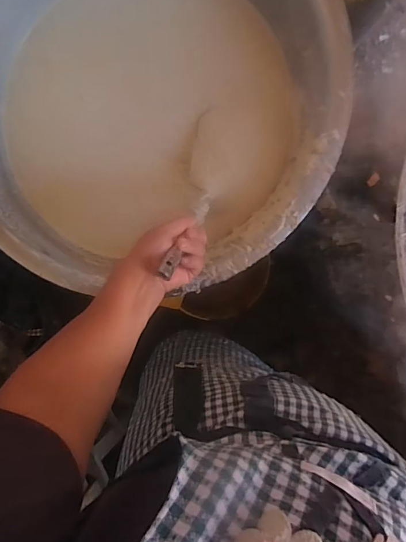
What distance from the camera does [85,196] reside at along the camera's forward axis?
2.180 ft

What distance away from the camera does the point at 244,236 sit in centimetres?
56.9

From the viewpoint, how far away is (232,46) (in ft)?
2.037

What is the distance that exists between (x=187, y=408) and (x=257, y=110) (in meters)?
0.453

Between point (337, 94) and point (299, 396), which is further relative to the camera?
point (337, 94)

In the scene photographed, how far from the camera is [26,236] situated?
54.1 cm

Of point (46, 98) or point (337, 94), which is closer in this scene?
point (337, 94)

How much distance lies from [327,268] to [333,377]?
11.47 inches

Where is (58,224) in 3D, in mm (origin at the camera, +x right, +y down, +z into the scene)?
(-247, -80, 650)

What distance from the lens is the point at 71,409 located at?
0.301m

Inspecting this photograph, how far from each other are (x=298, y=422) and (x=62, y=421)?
20.9 centimetres

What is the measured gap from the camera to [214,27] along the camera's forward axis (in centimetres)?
62.0

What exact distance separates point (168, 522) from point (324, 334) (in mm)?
1026

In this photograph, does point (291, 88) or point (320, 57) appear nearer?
point (320, 57)

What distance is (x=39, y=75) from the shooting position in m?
0.607

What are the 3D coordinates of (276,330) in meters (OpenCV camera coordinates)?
(0.196, 0.163, 1.163)

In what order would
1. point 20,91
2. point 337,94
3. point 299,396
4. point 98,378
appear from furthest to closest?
point 20,91 > point 337,94 > point 299,396 > point 98,378

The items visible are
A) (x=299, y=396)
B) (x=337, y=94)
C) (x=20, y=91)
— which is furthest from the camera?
(x=20, y=91)

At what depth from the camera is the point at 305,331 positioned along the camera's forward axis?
3.782 ft

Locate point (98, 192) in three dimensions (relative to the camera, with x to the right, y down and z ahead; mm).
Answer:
(-183, -137, 672)

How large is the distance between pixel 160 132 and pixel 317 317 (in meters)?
0.701

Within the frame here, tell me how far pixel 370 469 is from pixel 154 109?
580 mm

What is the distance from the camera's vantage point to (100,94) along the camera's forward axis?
2.109ft
